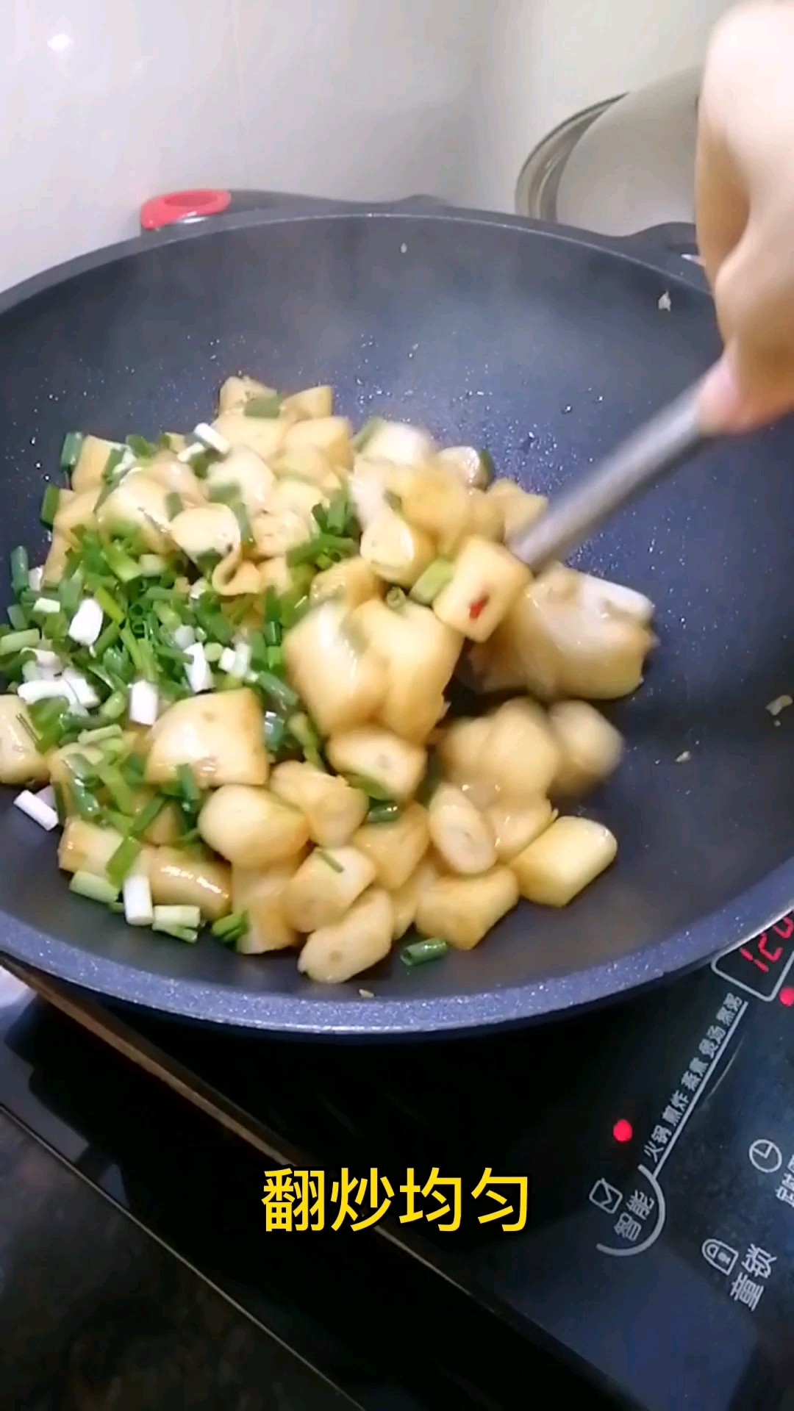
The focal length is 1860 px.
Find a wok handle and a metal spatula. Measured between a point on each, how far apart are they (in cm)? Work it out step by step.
Wok handle: at (251, 202), depth ≈ 85.3 cm
Metal spatula: at (613, 484), depth ≈ 68.7 cm
Offset in the image plane ≈ 20.9 cm
Depth offset = 85.3 - 68.7 = 16.6 cm
Straight-line distance = √(offset in the image plane² + depth offset²) = √(20.9² + 16.6²) = 26.7 cm
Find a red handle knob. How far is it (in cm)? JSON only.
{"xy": [182, 208], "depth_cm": 83.4}
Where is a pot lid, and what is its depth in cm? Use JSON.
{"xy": [619, 162], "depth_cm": 97.9}
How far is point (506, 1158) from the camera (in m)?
0.664
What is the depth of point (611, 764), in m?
0.742
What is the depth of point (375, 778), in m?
0.695
